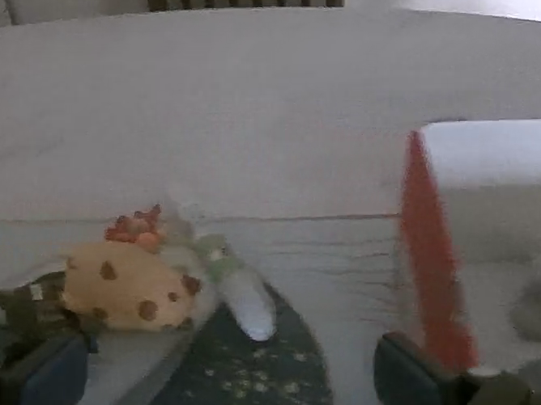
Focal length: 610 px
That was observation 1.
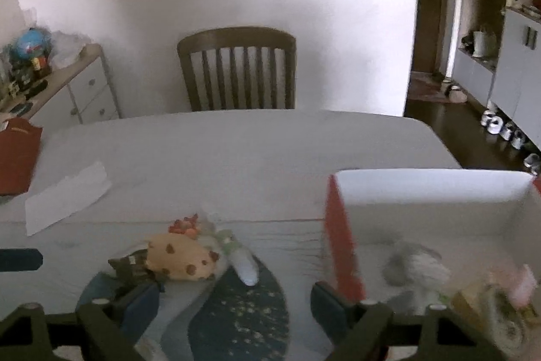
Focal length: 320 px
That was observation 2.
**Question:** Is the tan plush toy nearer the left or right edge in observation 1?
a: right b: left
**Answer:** b: left

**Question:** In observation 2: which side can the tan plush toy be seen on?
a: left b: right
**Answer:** a: left

